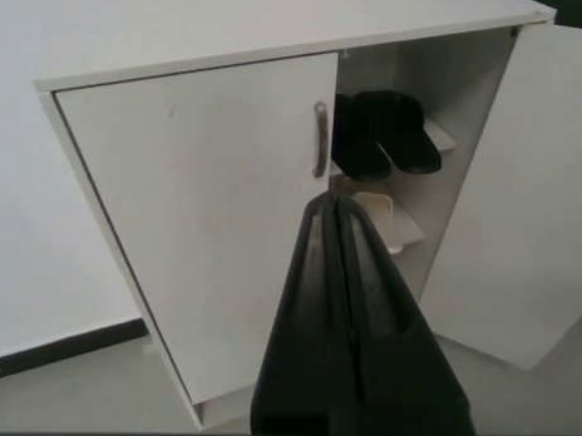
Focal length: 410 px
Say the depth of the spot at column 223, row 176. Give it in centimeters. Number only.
44.6
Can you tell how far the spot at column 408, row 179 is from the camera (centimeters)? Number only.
82.6
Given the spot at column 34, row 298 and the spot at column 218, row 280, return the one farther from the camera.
spot at column 34, row 298
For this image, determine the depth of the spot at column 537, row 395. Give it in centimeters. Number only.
96.5
